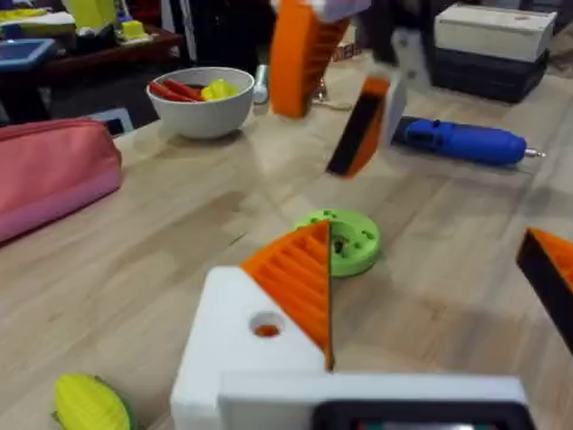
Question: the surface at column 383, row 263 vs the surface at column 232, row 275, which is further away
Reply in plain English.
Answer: The surface at column 383, row 263 is more distant.

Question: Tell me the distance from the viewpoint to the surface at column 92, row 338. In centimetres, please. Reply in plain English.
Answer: It's roughly 36.9 centimeters from the lens.

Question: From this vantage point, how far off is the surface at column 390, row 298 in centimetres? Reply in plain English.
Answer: It's roughly 38.2 centimeters from the lens.

